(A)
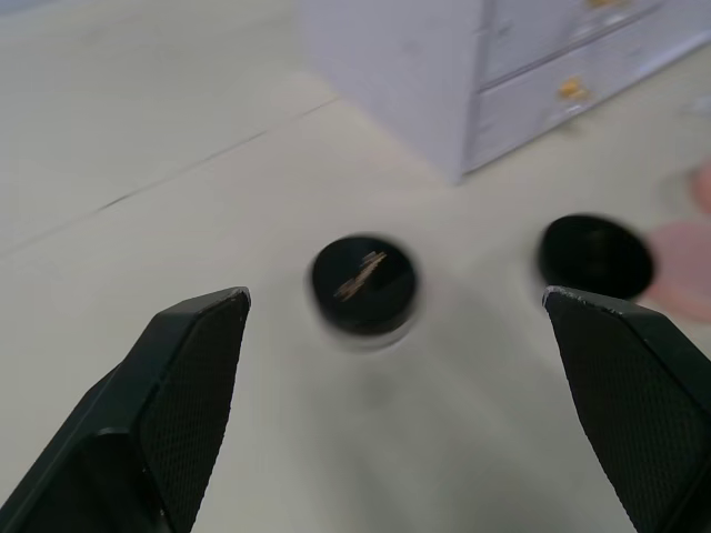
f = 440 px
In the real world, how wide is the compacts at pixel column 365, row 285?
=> ~0.049m
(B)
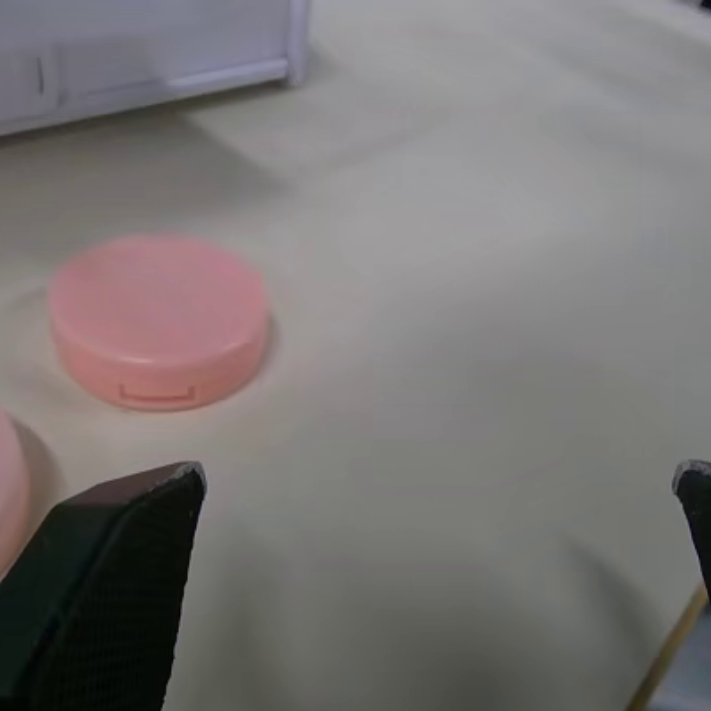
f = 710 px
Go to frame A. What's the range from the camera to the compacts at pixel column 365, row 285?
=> ~0.201m
